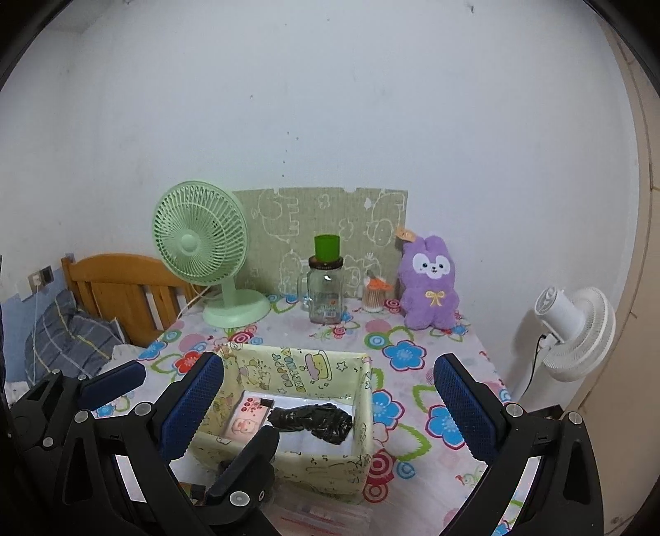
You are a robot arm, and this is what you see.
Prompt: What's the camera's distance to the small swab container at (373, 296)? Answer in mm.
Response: 580 mm.

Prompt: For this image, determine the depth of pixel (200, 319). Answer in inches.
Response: 22.2 in.

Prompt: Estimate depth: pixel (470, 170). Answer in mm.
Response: 515 mm.

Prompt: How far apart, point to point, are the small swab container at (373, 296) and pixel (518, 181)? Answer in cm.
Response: 51.1 cm.

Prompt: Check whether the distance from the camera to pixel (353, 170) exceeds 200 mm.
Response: Yep.

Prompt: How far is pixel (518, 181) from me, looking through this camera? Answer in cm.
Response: 49.9 cm.

